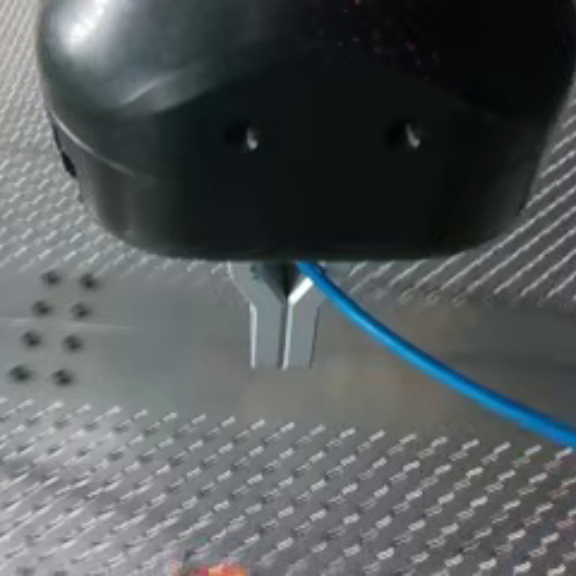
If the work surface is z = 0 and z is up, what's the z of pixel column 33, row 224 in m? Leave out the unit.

0.000

